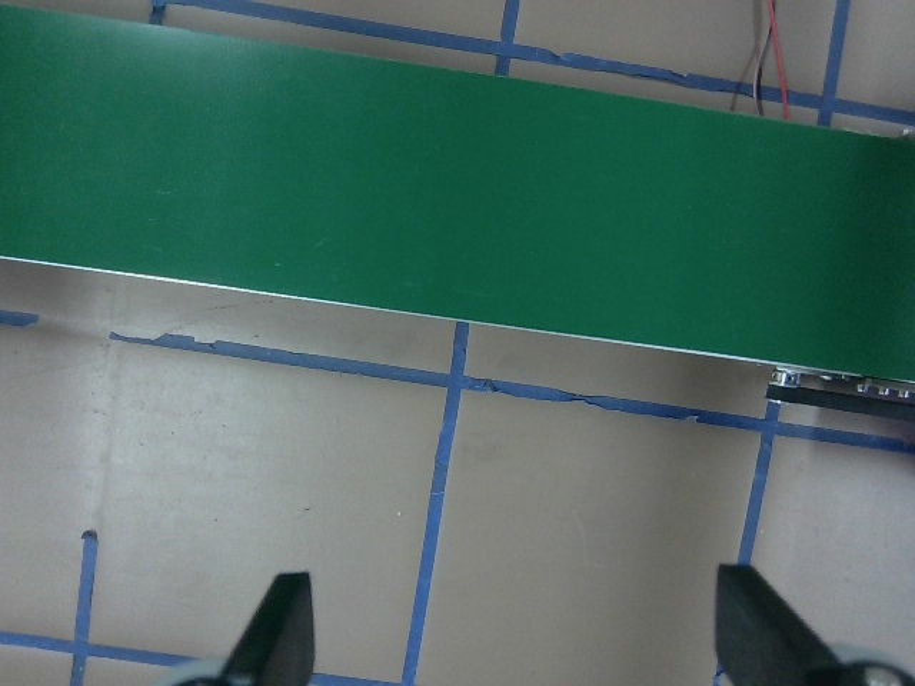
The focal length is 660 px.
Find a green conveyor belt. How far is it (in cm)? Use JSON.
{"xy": [173, 153], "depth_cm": 40.2}
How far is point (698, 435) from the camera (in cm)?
49.8
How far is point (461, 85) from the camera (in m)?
0.403
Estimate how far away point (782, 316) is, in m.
0.417
